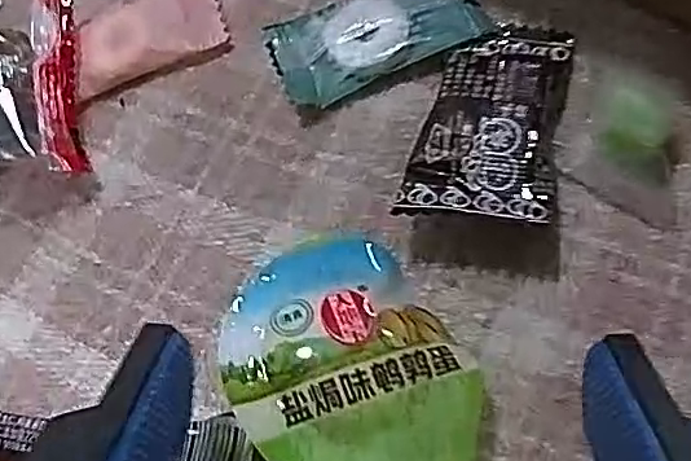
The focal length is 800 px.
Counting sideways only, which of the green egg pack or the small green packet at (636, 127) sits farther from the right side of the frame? The green egg pack
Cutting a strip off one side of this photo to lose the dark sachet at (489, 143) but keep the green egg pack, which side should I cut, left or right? Right
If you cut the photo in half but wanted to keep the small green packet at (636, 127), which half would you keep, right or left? Right
